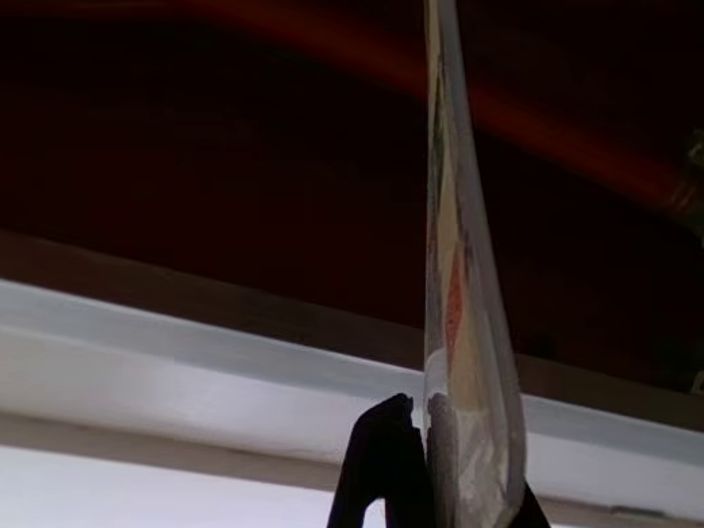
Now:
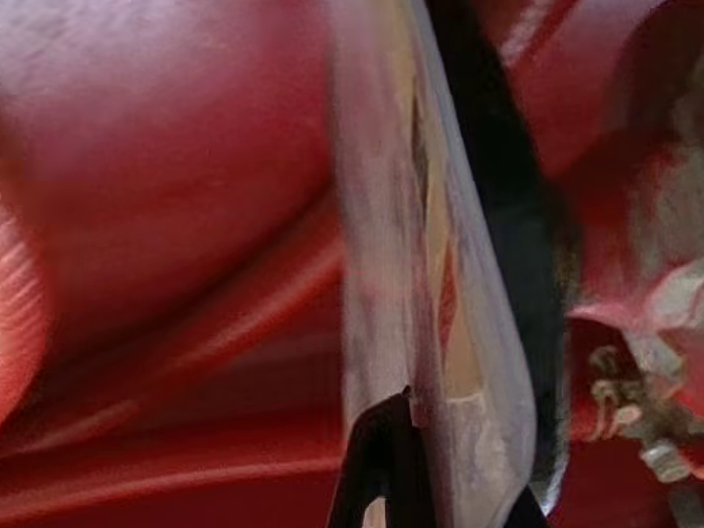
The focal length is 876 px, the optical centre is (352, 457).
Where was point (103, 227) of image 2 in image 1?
out of view
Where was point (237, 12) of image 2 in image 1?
out of view
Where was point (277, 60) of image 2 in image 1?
out of view
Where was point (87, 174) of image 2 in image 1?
out of view
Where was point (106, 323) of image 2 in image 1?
out of view
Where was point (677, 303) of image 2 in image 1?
out of view
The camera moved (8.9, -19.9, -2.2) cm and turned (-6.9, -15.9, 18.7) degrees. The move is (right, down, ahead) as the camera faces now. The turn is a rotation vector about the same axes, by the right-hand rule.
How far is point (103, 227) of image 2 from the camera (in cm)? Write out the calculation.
Match in image 1: out of view, so can't triangulate
Depth by eye ≈ 26.8 cm
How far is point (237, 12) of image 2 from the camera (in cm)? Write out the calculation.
Match in image 1: out of view, so can't triangulate
Depth by eye ≈ 20.5 cm
